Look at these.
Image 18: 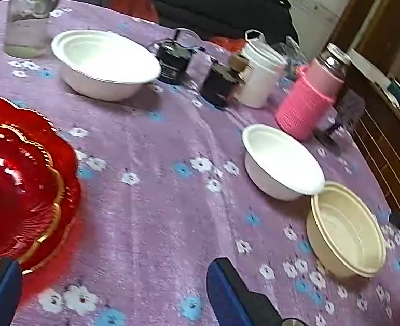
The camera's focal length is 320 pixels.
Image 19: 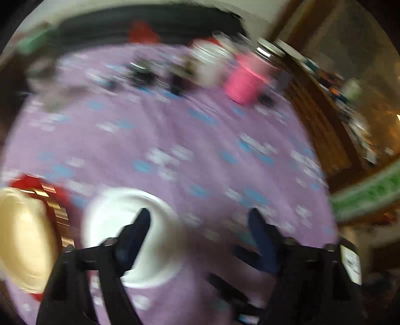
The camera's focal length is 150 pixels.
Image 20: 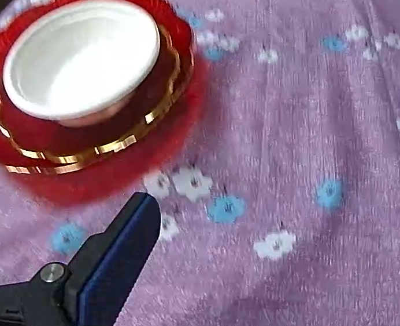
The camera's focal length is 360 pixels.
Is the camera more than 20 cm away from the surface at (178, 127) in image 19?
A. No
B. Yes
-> B
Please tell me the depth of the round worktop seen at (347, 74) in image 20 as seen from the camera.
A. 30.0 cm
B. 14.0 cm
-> A
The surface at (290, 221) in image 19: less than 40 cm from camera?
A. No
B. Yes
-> B
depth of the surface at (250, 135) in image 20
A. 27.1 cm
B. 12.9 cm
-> A
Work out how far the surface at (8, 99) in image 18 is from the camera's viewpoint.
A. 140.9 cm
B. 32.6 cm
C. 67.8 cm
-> B
